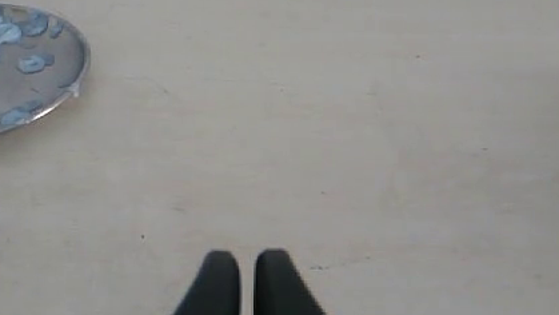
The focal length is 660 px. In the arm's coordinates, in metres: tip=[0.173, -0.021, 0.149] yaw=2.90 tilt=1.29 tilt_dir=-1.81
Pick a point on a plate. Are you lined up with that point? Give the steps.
Plate: at (76, 79)
Where the gripper would land, going straight down: below the picture
Gap right in the picture ≈ -0.123 m
Gap up in the picture ≈ 0.315 m
Picture right, in the arm's axes = (cos(yaw), sin(yaw)) = (cos(2.90), sin(2.90)) = (-0.971, 0.239)
Picture up, in the arm's axes = (-sin(yaw), cos(yaw)) = (-0.239, -0.971)
Move = gap right * picture right + gap up * picture up = -0.123 * (-0.971, 0.239) + 0.315 * (-0.239, -0.971) = (0.044, -0.335) m
New position = tip + move = (0.173, -0.021) + (0.044, -0.335) = (0.217, -0.356) m
Length of the move = sqrt(0.044^2 + (-0.335)^2) = 0.338 m
Lined up (within 0.02 m)? 0.338 >= 0.02, so no
